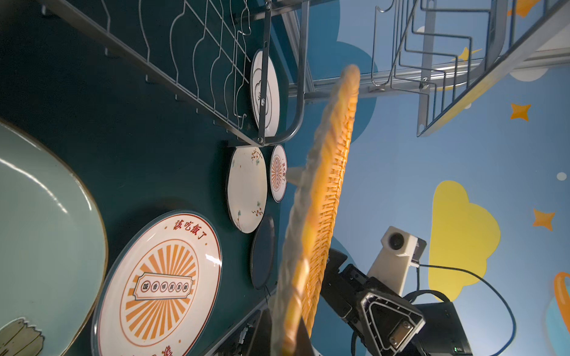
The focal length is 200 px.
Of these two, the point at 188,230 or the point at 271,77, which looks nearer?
the point at 188,230

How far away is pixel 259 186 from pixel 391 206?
0.469m

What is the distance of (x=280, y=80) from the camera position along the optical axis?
2.168 feet

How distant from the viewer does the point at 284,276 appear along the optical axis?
6.6 centimetres

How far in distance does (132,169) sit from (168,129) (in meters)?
0.067

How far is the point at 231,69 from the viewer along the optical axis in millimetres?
390

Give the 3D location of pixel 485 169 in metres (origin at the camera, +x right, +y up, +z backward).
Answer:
(0.602, 0.021, -0.639)

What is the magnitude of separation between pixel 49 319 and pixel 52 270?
1.41 inches

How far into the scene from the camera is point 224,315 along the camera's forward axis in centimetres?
39.4

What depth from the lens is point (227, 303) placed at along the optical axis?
15.80 inches

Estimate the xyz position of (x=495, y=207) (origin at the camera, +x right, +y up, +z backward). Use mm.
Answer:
(625, -83, -625)

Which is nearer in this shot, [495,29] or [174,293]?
[495,29]

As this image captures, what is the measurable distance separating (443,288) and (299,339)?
2.680 ft

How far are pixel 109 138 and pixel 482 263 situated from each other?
36.26 inches

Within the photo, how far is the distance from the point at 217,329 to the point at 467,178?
791 millimetres

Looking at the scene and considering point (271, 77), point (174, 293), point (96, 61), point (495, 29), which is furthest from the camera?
point (271, 77)

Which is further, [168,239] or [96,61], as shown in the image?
[168,239]

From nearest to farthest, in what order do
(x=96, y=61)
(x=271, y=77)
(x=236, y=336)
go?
1. (x=96, y=61)
2. (x=236, y=336)
3. (x=271, y=77)

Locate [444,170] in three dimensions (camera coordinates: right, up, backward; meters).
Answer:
(0.500, 0.020, -0.665)

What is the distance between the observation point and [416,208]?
2.219 feet

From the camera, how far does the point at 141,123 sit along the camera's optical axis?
0.744 feet

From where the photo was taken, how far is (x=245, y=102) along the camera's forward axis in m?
0.446

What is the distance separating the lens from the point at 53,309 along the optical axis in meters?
0.148
